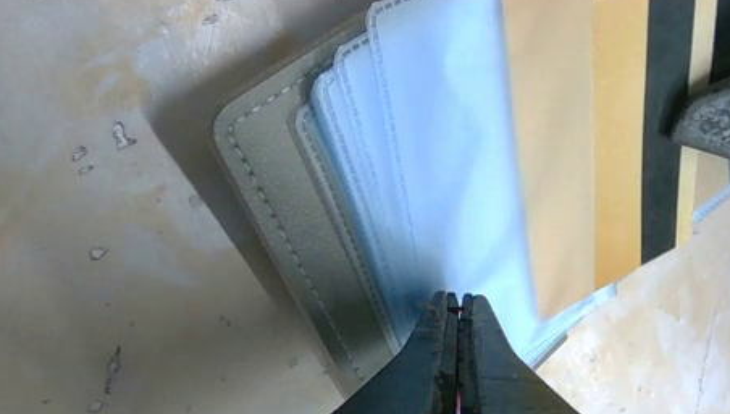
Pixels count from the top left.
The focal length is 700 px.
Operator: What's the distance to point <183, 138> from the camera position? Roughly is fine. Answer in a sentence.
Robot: The distance between the lens and point <183, 138> is 121 millimetres.
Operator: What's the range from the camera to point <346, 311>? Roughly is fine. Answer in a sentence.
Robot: The z-distance from the camera to point <346, 311> is 140 millimetres.
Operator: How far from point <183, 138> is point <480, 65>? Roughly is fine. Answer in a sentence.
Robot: The 3D distance between point <480, 65> and point <183, 138> comes to 57 millimetres.
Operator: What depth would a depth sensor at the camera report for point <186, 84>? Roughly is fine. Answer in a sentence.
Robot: From the lens, point <186, 84> is about 120 millimetres away.
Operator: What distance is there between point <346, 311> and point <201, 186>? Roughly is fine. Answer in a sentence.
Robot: The vector from point <346, 311> to point <201, 186> has a length of 38 millimetres.
